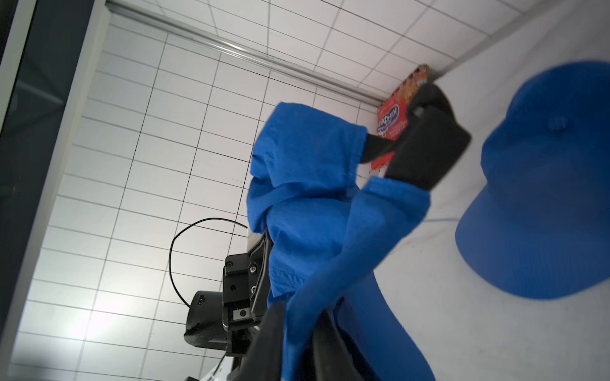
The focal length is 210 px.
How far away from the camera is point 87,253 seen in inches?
24.23

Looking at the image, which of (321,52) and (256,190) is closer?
(256,190)

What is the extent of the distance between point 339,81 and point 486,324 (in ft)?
2.282

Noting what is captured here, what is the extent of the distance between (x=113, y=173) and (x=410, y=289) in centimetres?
85.5

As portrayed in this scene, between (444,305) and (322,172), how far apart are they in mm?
420

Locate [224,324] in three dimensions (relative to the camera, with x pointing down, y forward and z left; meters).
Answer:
(0.124, 0.214, 0.071)

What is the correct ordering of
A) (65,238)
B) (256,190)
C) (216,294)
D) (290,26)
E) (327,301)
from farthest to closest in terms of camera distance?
(65,238) > (290,26) > (216,294) > (256,190) > (327,301)

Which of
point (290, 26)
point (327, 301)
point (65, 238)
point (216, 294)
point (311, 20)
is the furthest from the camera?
point (65, 238)

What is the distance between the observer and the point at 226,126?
69.5cm

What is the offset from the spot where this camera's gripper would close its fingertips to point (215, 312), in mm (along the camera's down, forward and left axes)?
(81, 150, 93)

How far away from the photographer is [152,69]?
0.661 meters

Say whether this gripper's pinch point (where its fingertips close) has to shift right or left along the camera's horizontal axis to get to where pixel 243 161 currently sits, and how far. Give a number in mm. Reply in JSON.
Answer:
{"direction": "left", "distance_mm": 174}

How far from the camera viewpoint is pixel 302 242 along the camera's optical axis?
143 millimetres

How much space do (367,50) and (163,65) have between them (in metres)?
0.612

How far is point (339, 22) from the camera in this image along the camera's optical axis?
1.673 ft

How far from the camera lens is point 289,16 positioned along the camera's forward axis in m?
0.533

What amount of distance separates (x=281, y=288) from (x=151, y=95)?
0.751 meters

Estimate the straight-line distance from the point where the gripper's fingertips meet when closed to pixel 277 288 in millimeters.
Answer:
62

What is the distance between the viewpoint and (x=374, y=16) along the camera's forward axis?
47.5 centimetres

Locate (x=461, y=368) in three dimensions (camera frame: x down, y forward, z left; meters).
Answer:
(0.267, 0.343, -0.267)

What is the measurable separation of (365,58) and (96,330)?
106.0cm

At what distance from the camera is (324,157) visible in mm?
137

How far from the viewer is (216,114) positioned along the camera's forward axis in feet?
2.266

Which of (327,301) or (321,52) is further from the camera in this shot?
(321,52)

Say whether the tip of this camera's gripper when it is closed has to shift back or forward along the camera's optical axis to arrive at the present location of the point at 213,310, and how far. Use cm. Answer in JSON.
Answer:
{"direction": "forward", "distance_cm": 15.1}

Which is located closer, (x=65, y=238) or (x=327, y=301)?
(x=327, y=301)

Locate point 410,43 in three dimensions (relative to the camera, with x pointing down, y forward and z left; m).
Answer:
(-0.333, 0.516, -0.277)
